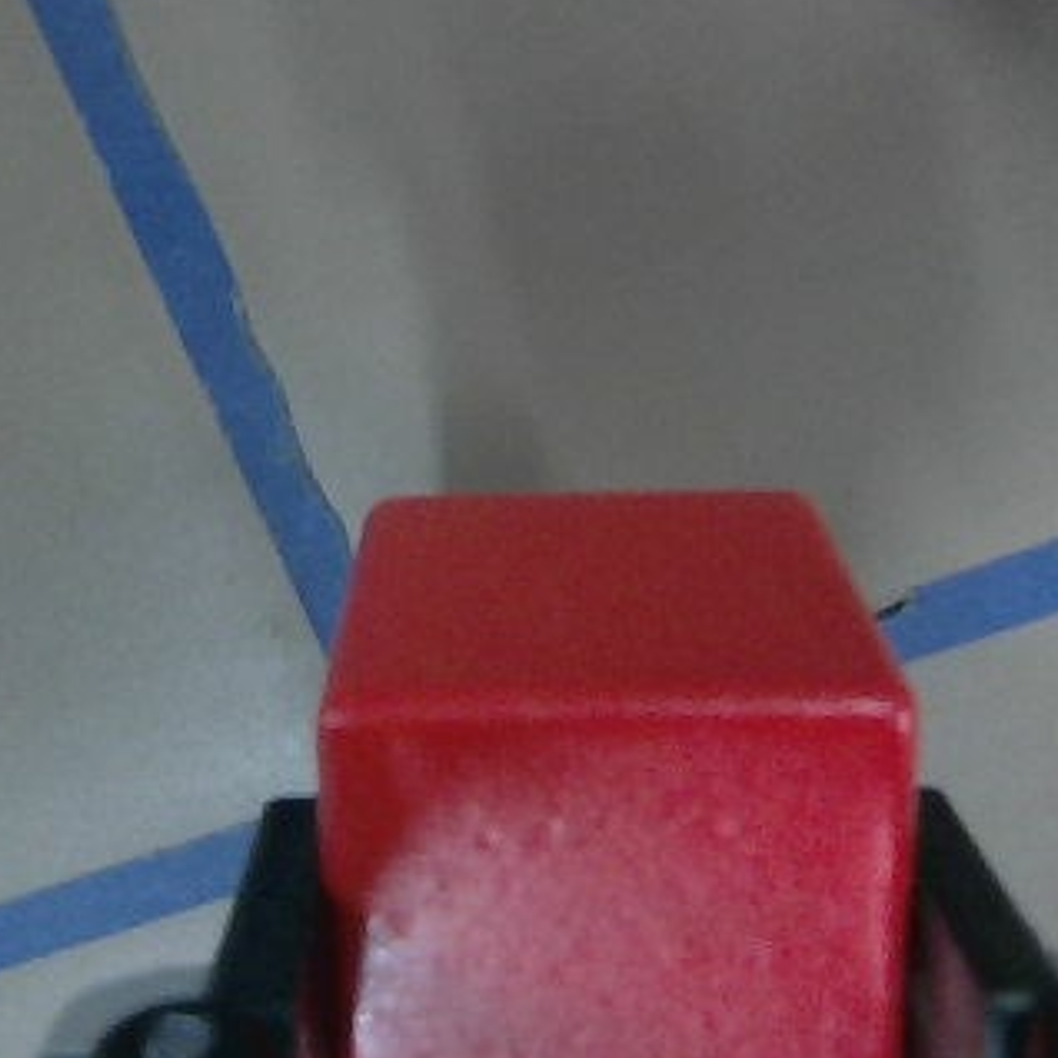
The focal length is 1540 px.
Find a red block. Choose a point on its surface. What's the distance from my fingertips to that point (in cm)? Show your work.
Where the fingertips would meet: at (603, 887), depth ≈ 16.0 cm
Red block: at (617, 743), depth ≈ 12.6 cm
Forward = object depth - fingertip depth = 12.6 - 16.0 = -3.4 cm
Right of the fingertips ≈ -0.1 cm
Down from the fingertips ≈ -2.4 cm
Total distance = √(forward² + right² + down²) = √((-3.4)² + (-0.1)² + (-2.4)²) = 4.2 cm
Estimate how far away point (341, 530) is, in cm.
20.3
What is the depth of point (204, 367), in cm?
19.8
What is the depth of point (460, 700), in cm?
12.7
